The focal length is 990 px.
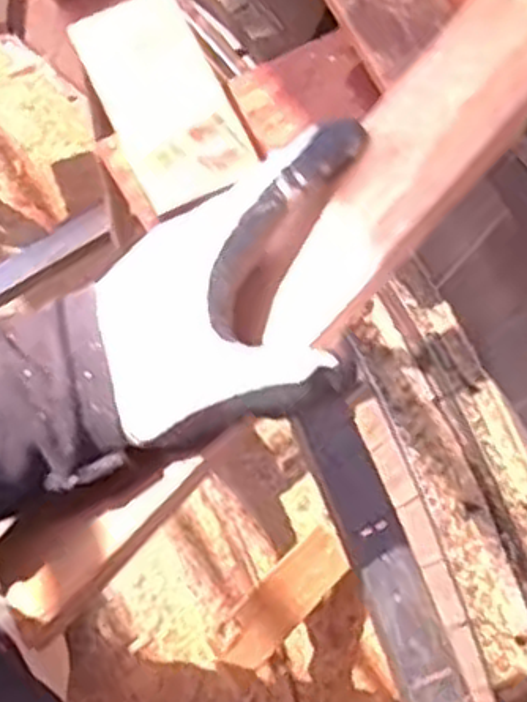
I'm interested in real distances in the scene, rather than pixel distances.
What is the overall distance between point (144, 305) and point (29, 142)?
3.902 ft

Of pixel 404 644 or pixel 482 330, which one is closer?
pixel 404 644

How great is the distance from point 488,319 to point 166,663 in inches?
23.27

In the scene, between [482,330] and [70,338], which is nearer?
[70,338]

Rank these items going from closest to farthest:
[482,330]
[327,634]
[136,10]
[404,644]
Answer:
[404,644] → [136,10] → [482,330] → [327,634]

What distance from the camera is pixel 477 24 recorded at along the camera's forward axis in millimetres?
413

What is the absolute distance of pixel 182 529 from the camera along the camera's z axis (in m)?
1.310

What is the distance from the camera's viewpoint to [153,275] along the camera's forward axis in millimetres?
392

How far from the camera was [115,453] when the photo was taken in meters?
0.384

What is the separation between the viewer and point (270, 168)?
0.399 m

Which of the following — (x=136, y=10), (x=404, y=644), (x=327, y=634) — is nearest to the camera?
(x=404, y=644)

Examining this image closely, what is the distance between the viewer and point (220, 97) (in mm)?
553

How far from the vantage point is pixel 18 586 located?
0.429m

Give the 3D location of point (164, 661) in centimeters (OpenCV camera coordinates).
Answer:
(-12.4, 38.3, 127.3)

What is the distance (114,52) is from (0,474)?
28.2 centimetres

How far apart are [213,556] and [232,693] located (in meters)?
0.163

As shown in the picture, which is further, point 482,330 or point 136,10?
point 482,330

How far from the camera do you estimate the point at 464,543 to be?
3.559ft

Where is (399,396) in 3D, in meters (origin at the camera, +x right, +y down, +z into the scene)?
(0.152, 0.050, 1.120)

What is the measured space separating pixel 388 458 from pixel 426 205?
36.84 inches

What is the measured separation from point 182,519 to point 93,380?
964 millimetres

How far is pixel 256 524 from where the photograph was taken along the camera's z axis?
1338 millimetres

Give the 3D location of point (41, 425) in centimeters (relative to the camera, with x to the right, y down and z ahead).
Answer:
(-8.3, 2.8, 37.2)
